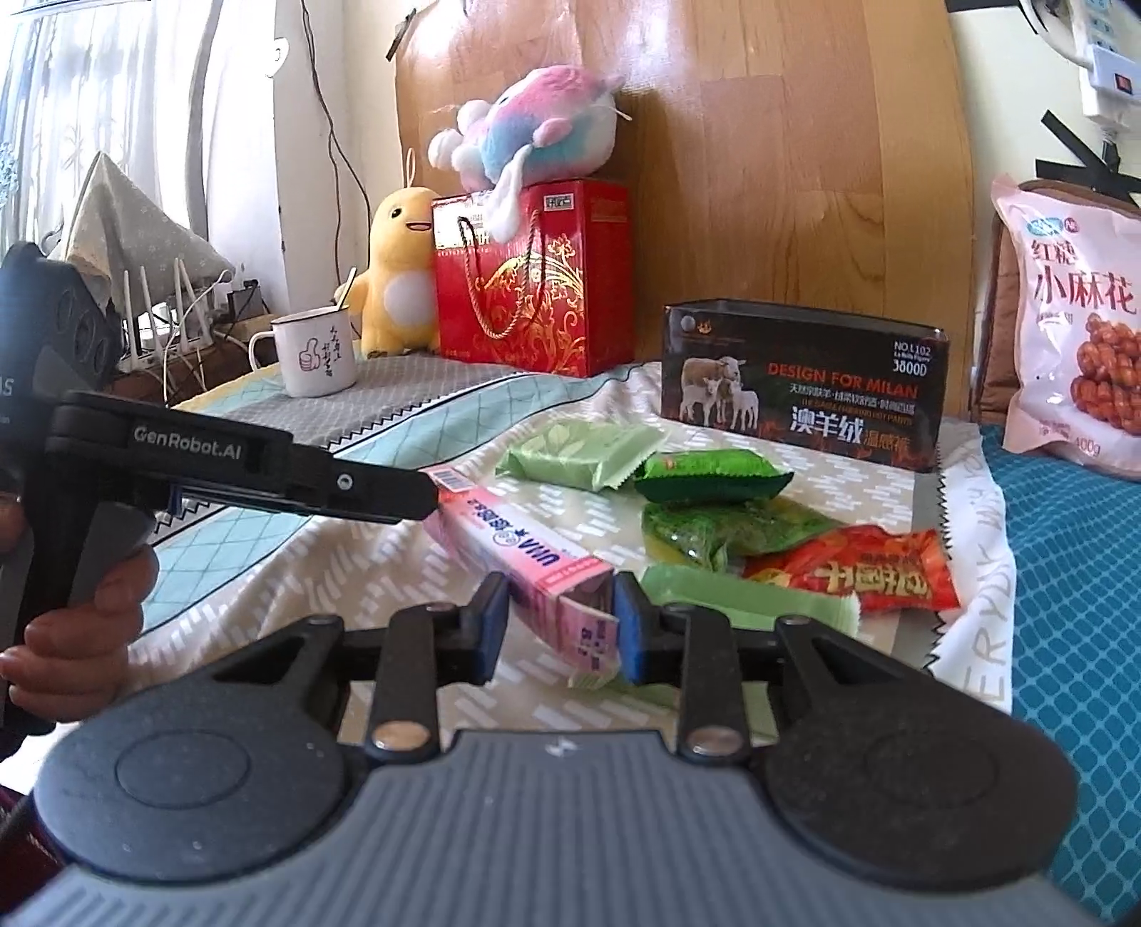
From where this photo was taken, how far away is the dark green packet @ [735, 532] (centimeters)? 21.5
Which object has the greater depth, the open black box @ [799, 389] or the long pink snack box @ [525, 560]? open black box
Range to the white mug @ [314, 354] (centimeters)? 50.1
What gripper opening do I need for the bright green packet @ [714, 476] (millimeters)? 25
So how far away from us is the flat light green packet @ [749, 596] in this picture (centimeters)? 16.6
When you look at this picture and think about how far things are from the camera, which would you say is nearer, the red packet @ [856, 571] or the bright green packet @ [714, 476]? red packet
